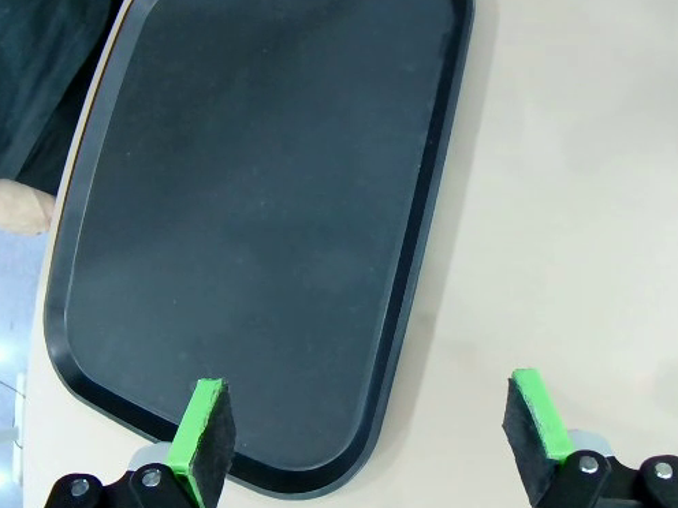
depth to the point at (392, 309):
25.5 centimeters
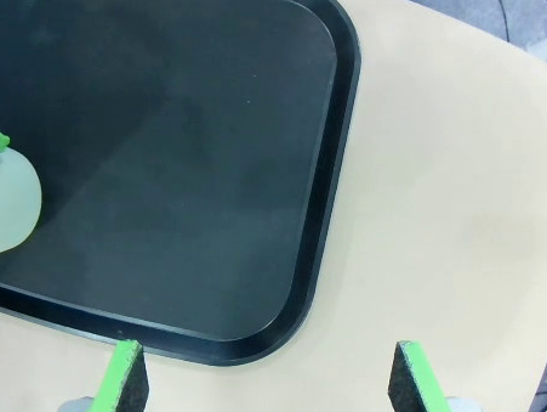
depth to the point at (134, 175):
28.3 centimeters
